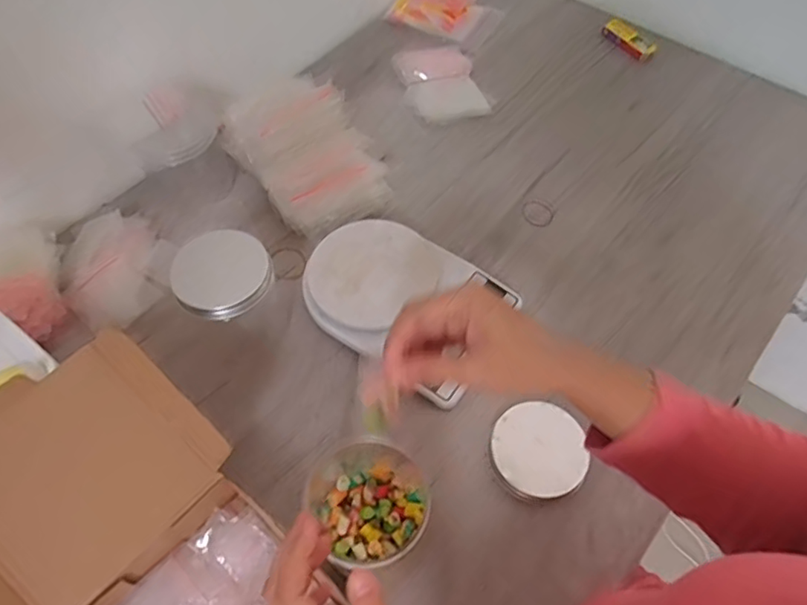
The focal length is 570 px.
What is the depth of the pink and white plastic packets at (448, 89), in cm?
77.6
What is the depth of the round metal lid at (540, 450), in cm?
51.7
